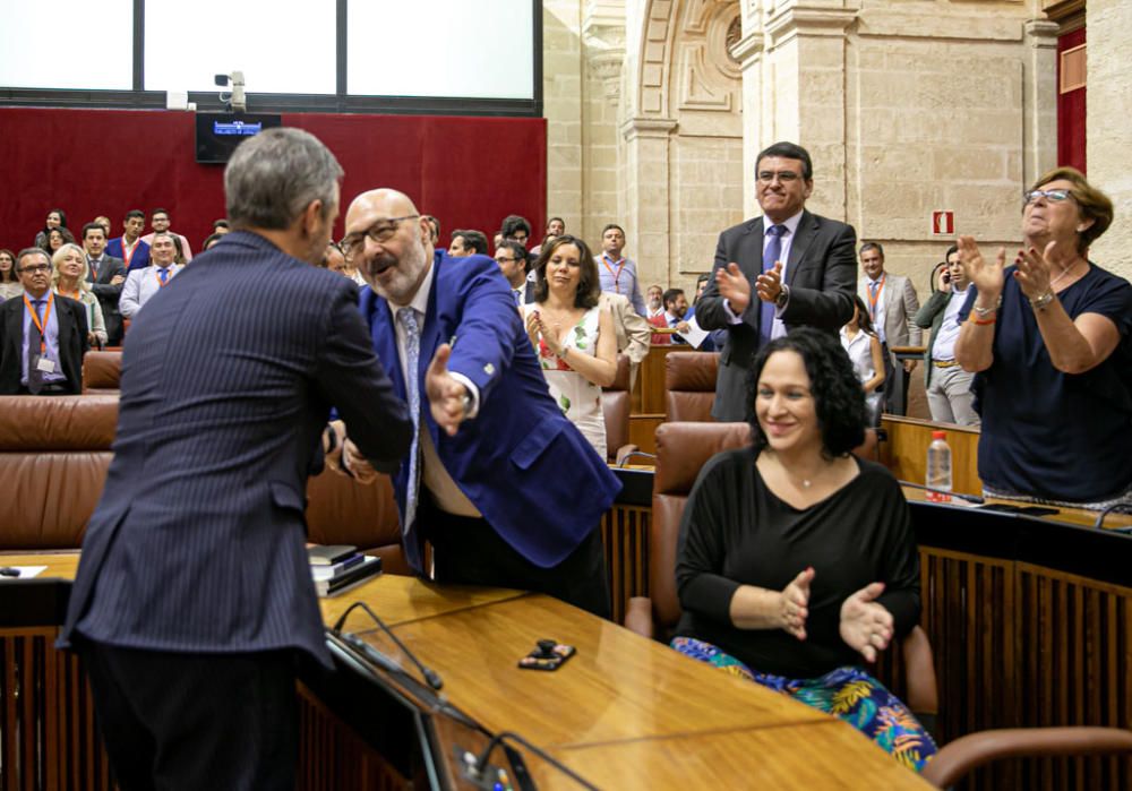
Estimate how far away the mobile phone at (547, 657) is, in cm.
205.5
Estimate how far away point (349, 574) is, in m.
2.590
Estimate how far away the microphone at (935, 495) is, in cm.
315.6
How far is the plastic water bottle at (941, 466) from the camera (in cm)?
473.8
